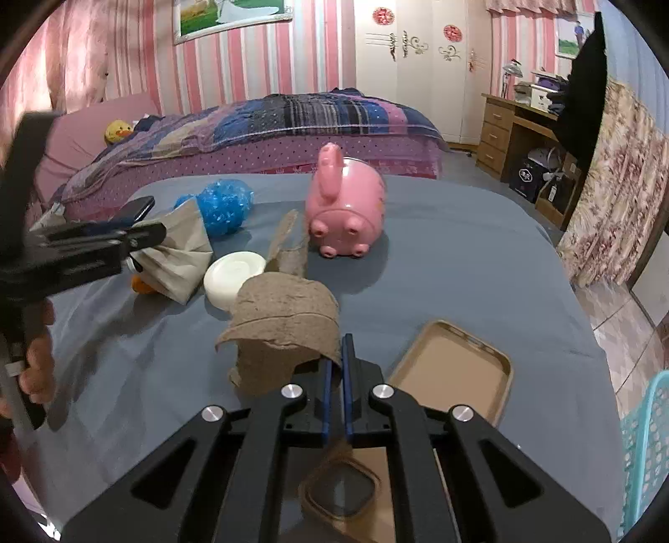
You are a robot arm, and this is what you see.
The wardrobe at column 418, row 70 appears at a camera distance of 1.8 m.
Relative to the camera, point column 420, row 103 sits at a depth of 2.1 m.
The camera is separated from the dark bag at column 527, row 179 by 1.5 m.
The distance of the wardrobe at column 418, row 70 from the dark bag at column 527, row 179 is about 1.5 m.
In this photo, of point column 171, row 114 and point column 195, row 385, the more distant one is point column 171, row 114.
